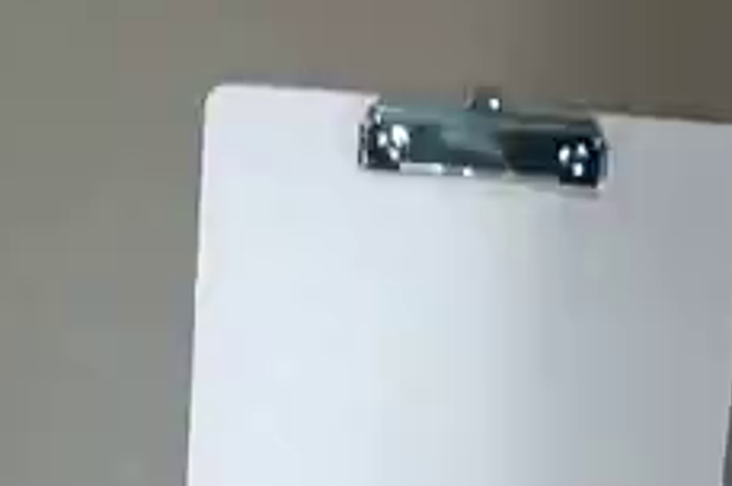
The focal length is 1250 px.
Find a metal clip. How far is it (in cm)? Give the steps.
Position in the image: (487, 139)
Opposite edges: (363, 124), (605, 147)
Size in the image = sqrt((605 - 363)^2 + (147 - 124)^2) = 243 px
Real size: about 9.6 cm
Depth = focal length * real size / size in the image = 1250 * 9.6 / 243 = 49.4 cm
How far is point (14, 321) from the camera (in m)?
0.502
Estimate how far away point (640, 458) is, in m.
0.518
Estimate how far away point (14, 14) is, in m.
0.484
